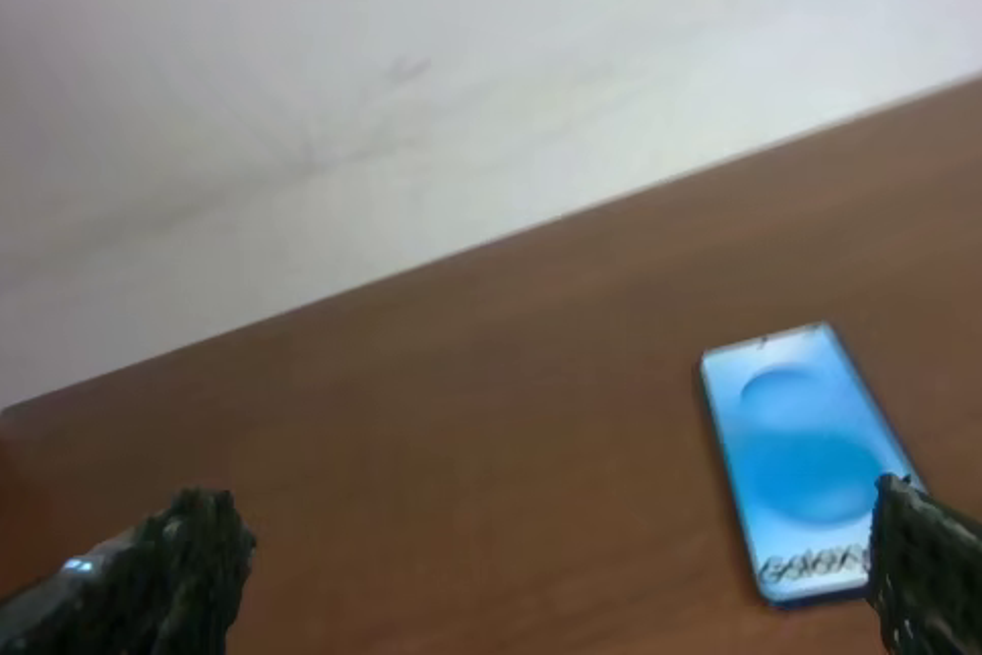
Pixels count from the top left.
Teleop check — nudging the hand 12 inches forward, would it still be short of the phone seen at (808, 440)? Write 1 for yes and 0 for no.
0
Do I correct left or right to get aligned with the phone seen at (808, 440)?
right
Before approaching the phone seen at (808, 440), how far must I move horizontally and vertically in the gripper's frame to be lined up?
4.5 inches right and 5.0 inches down
